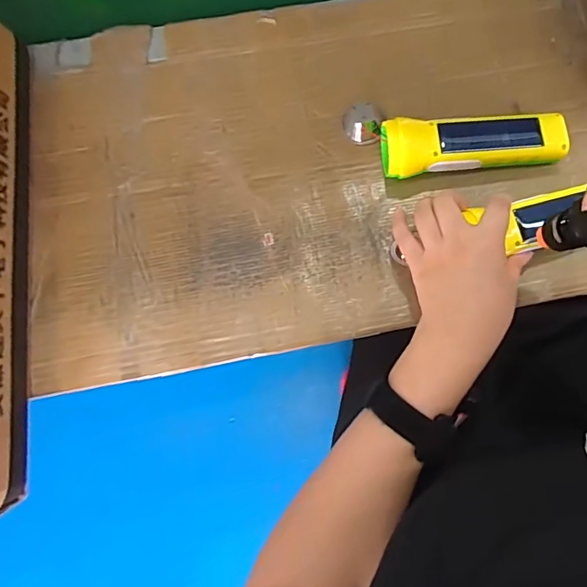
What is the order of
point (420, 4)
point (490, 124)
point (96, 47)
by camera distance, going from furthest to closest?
point (96, 47)
point (420, 4)
point (490, 124)

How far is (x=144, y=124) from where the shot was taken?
475 millimetres

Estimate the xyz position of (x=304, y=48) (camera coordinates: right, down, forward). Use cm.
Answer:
(1.3, -24.4, 45.7)

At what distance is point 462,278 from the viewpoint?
342 mm

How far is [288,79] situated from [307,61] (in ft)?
0.09

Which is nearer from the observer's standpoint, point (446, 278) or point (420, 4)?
point (446, 278)

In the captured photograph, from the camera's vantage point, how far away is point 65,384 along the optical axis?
0.46 meters

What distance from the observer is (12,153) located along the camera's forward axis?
17.96 inches

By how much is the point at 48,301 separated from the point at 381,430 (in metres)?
0.31

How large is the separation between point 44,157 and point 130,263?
13.3 centimetres

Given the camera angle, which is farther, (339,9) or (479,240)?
(339,9)

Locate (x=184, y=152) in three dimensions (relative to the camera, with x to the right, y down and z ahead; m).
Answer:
(-0.097, -0.135, 0.462)

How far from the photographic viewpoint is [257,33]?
1.535ft

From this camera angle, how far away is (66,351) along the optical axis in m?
0.46

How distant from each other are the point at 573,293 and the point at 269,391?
36.60 inches

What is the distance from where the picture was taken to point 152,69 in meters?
0.48

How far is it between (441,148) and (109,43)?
1.139 feet

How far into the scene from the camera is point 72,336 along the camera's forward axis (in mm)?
458

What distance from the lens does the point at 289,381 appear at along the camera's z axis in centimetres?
122.7

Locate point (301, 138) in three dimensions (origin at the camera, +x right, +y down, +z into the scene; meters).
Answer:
(0.010, -0.149, 0.446)

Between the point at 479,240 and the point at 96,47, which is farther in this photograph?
the point at 96,47

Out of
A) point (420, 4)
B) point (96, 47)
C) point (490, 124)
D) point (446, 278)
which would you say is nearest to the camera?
point (446, 278)

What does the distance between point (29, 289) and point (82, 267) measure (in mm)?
44
